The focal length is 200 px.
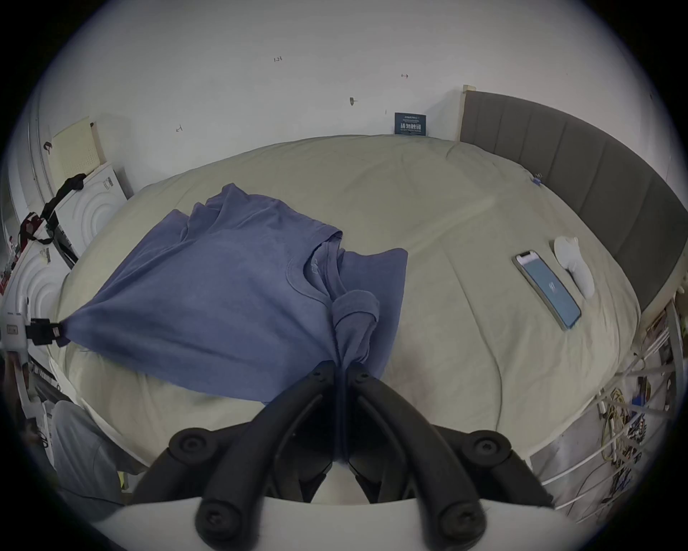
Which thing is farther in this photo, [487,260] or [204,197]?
[204,197]

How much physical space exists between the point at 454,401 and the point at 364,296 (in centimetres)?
12.3

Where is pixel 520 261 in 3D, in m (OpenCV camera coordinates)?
(0.269, -0.023, 0.235)

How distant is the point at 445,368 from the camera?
0.518 feet

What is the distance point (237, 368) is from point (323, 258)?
14.1cm

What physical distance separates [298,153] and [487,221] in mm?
615

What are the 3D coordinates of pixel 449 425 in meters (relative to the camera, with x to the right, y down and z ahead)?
(0.087, 0.124, 0.125)

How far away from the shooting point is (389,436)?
0.172ft

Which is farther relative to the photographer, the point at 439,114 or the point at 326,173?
the point at 439,114

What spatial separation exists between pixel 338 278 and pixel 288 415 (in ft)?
0.486

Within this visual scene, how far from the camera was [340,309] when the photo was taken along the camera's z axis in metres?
0.153

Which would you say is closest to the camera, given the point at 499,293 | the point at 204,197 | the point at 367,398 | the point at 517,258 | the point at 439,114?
the point at 367,398

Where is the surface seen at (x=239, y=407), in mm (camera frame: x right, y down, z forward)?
(-92, 115, 139)

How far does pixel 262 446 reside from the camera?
4.4 cm

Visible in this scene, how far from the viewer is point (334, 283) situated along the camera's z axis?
19.6cm

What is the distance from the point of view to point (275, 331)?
0.172 metres

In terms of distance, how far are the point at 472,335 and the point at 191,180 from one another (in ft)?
3.166

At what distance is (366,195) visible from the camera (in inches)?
14.01

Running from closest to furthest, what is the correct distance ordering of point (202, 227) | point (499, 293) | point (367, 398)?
point (367, 398), point (499, 293), point (202, 227)

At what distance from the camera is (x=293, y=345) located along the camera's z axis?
161 mm

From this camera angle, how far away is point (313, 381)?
85 mm

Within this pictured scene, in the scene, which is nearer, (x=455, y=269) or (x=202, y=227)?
(x=455, y=269)

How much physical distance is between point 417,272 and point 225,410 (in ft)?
0.824
